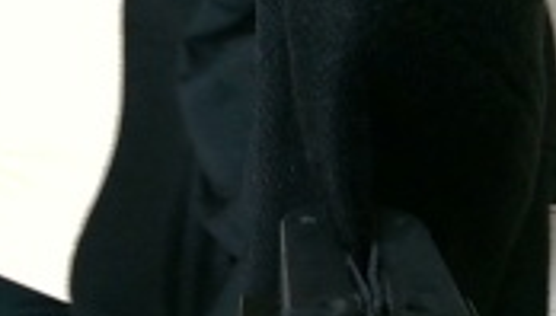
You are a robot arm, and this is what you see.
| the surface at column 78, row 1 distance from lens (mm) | 374 |
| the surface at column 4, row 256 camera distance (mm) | 409 |
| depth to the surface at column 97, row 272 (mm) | 348 |
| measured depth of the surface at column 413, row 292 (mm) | 82 |
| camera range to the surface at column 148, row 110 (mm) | 345 |
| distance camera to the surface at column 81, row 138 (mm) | 376 |
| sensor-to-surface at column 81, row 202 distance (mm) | 377 |
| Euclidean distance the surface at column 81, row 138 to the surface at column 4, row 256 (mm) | 95 |
